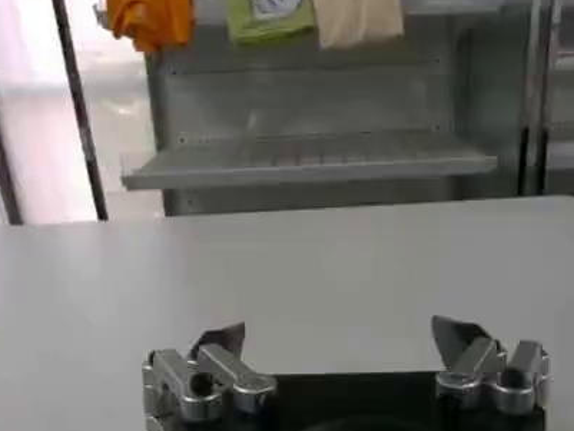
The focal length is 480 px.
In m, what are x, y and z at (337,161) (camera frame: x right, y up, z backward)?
(0.124, 0.131, -1.151)

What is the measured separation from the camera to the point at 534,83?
942 millimetres

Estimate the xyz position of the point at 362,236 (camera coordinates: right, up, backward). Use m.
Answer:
(0.083, -0.023, -0.509)

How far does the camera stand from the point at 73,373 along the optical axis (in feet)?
1.048

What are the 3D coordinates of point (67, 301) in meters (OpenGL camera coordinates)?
(-0.186, -0.074, -0.421)

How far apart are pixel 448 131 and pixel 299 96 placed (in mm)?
463

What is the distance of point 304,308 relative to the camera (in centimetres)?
37.3

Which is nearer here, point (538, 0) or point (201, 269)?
point (201, 269)

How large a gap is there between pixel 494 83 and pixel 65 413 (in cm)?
113.5

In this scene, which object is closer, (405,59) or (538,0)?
(538,0)

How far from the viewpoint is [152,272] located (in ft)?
1.529

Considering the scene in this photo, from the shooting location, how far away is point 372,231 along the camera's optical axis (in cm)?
52.1

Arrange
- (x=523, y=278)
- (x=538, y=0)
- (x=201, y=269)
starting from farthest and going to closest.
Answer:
(x=538, y=0) → (x=201, y=269) → (x=523, y=278)

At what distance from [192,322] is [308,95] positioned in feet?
3.834

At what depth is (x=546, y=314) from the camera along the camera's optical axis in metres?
0.332

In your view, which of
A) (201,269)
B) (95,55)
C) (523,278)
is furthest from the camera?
(95,55)

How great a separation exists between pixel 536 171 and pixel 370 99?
583mm

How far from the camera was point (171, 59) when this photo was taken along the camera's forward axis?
144.3 cm

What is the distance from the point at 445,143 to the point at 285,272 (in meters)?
0.971

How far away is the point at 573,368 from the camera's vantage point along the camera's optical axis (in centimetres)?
27.1

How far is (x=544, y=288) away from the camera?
0.367m

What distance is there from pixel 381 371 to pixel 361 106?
4.064 ft

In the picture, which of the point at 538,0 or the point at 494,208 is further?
the point at 538,0
